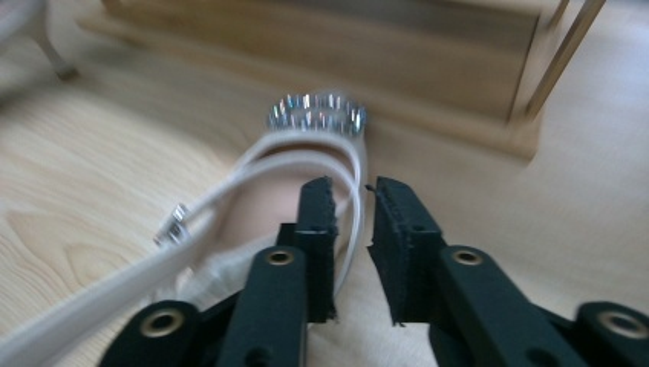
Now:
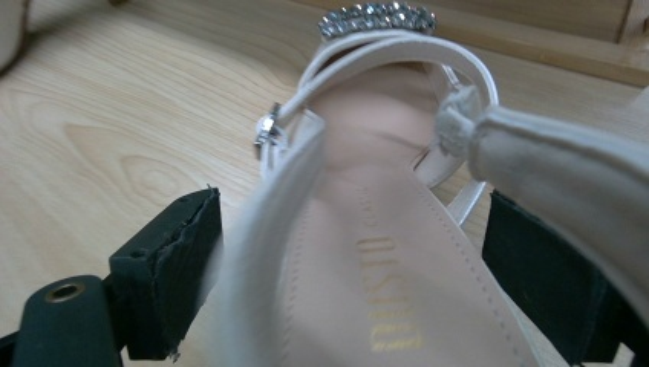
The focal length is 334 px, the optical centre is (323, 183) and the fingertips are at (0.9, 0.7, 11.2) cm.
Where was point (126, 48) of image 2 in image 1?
[74, 127]
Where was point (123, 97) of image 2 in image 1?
[69, 180]
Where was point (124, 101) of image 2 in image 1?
[71, 185]
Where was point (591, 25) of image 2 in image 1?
[487, 105]
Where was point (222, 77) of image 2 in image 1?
[167, 157]
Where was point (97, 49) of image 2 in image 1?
[45, 129]
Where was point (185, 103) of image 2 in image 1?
[131, 186]
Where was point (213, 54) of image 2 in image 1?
[159, 132]
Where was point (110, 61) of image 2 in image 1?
[58, 142]
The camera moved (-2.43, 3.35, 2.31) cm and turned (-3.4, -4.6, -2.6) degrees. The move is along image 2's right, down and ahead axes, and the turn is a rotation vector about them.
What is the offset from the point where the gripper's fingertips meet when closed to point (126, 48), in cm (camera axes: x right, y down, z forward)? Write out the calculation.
In image 1: (74, 127)
Lens distortion: small
Corrected for the turn = (74, 127) rotated by (3.4, 4.6, 2.6) degrees = (114, 100)
Shift in y = 100 − 48 = 52 px
Pixels from centre = 100 − 183 = -83 px
Depth = (focal length × move down − pixels from centre × move ahead) / shift = (334 × 3.35 − (-83) × 2.31) / 52 = (1118.9 − (-191.73)) / 52 = 1310.63 / 52 = 25.2 cm
Right of the camera ≈ -15.1 cm
Down from the camera ≈ -10.3 cm
From the fingertips = (right, down, depth) − fingertips = (-15.1, -10.3, 25.2) − (0.9, 0.7, 11.2) = (-16.0, -11.0, 14.0) cm
Between the fingers? no
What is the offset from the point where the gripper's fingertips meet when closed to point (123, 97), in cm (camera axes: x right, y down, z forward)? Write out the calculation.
In image 1: (69, 180)
Lens distortion: small
Corrected for the turn = (69, 180) rotated by (3.4, 4.6, 2.6) degrees = (109, 150)
Shift in y = 150 − 97 = 53 px
Pixels from centre = 150 − 183 = -33 px
Depth = (focal length × move down − pixels from centre × move ahead) / shift = (334 × 3.35 − (-33) × 2.31) / 53 = (1118.9 − (-76.23)) / 53 = 1195.13 / 53 = 22.5 cm
Right of the camera ≈ -13.6 cm
Down from the camera ≈ -5.9 cm
From the fingertips = (right, down, depth) − fingertips = (-13.6, -5.9, 22.5) − (0.9, 0.7, 11.2) = (-14.5, -6.6, 11.3) cm
Between the fingers? no
